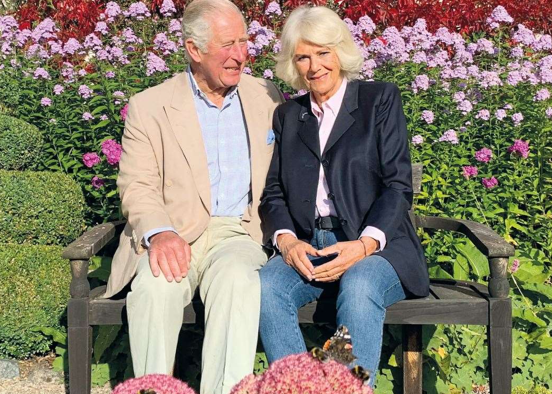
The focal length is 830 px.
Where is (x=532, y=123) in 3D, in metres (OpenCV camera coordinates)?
(1.33, -0.38, 4.34)

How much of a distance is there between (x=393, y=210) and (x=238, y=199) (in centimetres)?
62

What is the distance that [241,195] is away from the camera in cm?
326

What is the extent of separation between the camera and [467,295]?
10.1 ft

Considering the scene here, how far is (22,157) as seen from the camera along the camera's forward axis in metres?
4.07

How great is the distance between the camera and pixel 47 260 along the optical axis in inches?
150

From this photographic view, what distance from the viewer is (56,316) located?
12.5ft

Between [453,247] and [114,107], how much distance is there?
6.00 feet

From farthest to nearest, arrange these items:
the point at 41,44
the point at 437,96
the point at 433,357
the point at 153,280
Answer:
1. the point at 41,44
2. the point at 437,96
3. the point at 433,357
4. the point at 153,280

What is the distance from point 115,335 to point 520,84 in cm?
257

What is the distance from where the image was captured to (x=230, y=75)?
3.19 meters

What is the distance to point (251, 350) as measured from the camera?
271cm

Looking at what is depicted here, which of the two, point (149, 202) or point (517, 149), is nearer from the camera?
point (149, 202)

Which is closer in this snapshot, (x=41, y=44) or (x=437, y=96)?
(x=437, y=96)

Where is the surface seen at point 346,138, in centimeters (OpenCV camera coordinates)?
(27, -22, 316)

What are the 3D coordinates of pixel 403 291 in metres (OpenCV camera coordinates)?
(0.46, 0.34, 2.99)

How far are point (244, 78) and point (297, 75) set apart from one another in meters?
0.25

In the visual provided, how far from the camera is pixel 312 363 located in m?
1.25

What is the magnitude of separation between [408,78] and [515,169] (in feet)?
2.54

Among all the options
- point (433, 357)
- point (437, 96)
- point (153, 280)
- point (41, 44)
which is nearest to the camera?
point (153, 280)

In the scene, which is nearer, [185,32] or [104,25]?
[185,32]

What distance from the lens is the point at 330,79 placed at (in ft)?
10.6

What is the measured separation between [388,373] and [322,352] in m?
2.37
